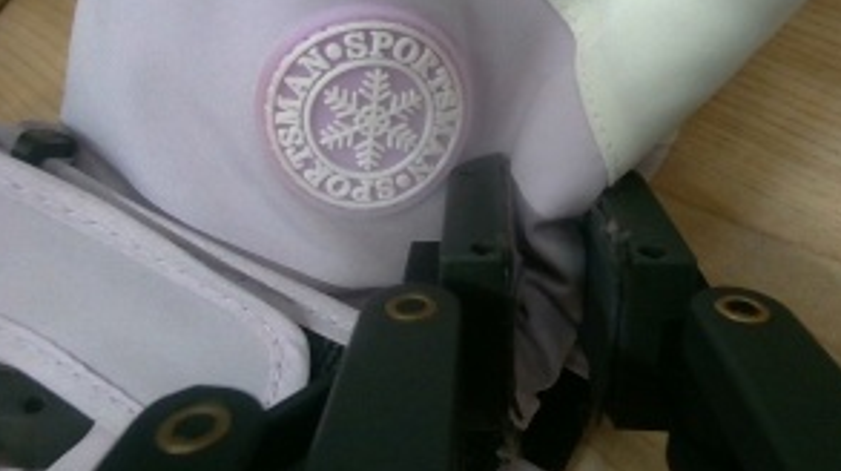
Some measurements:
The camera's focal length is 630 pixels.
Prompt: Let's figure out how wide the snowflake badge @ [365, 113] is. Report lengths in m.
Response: 0.03 metres

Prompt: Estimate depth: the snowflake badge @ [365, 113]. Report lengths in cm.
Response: 9 centimetres

